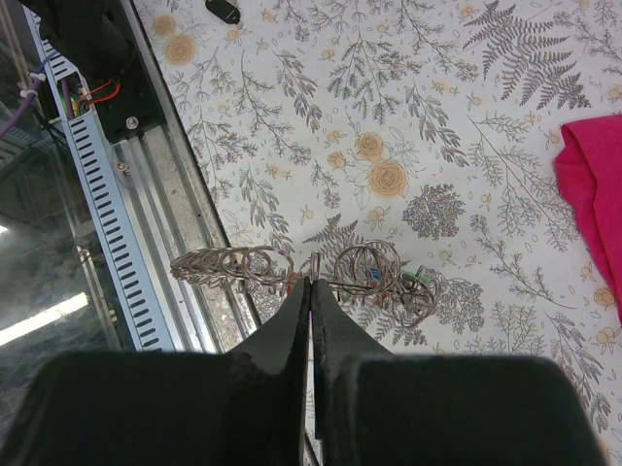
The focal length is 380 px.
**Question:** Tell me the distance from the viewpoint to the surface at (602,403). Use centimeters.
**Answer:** 34.8 centimeters

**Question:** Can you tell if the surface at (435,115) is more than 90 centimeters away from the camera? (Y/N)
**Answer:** N

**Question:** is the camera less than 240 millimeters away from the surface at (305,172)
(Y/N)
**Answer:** N

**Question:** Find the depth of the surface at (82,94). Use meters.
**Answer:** 0.454 meters

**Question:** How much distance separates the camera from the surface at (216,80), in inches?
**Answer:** 17.3 inches

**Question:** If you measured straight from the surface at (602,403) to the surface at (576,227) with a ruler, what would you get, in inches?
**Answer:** 6.5 inches

